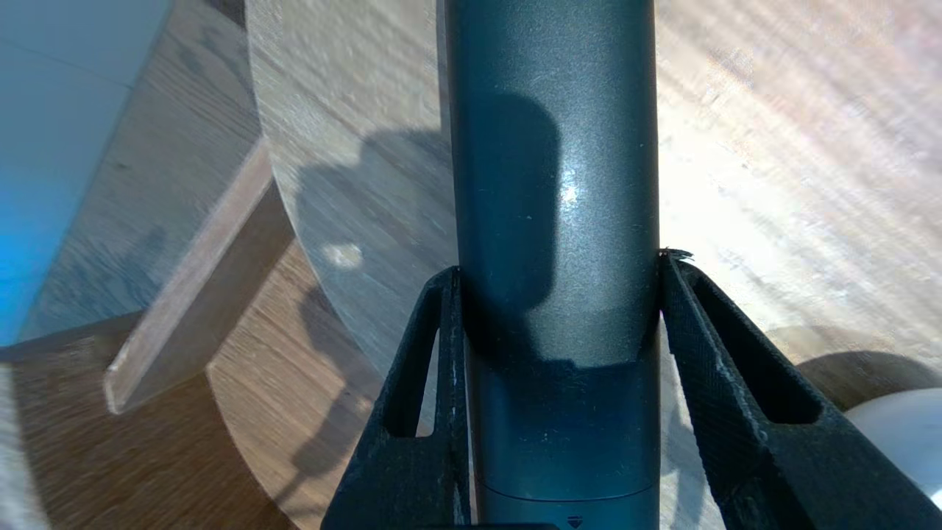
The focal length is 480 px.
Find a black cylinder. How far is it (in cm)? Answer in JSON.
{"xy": [550, 57], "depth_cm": 9.9}
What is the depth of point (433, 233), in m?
0.161
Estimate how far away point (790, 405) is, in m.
0.081
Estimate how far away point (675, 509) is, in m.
0.170
